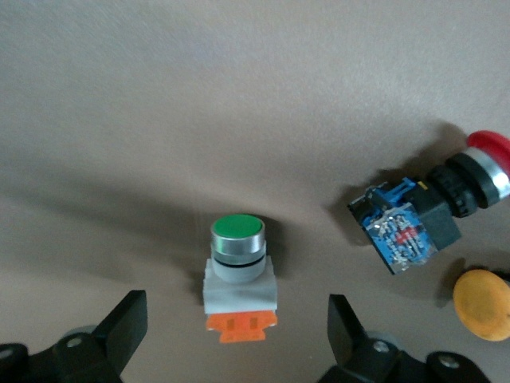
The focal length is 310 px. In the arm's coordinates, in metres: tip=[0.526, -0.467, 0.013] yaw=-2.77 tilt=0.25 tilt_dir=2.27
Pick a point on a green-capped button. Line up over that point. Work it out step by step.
Green-capped button: pixel (236, 225)
Spot straight below the gripper: (238, 311)
Offset right in the image ≈ 0.001 m
Offset up in the image ≈ 0.048 m
Image right, in the arm's axes = (cos(yaw), sin(yaw)) = (cos(-2.77), sin(-2.77)) = (-0.932, -0.363)
Image up, in the arm's axes = (-sin(yaw), cos(yaw)) = (0.363, -0.932)
Move = offset right · image right + offset up · image up = 0.001 · (-0.932, -0.363) + 0.048 · (0.363, -0.932) = (0.016, -0.045) m
Target = tip + move = (0.526, -0.467) + (0.016, -0.045) = (0.542, -0.512) m
Length of the move = √(0.016² + (-0.045)²) = 0.048 m
Lined up already (within 0.02 m)? 0.048 ≥ 0.02, so no
